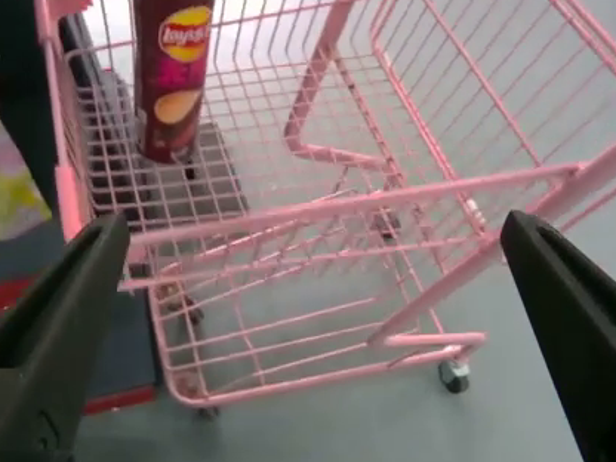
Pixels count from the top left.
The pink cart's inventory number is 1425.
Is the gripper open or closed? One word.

Open

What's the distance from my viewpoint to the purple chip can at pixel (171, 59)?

~0.404m.

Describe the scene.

A pink wire shopping cart on small wheels stands on a grey floor, with a dark red Lay's can in it. Two dark gripper fingers reach in from the left and right edges. At the left are some dark and red items and something yellow-green, partly cut off by the frame.

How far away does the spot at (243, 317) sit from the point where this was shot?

~1.020m.

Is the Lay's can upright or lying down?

It is upright.

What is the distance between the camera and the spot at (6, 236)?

~0.546m.

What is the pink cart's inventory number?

The pink cart's inventory number is 1425.

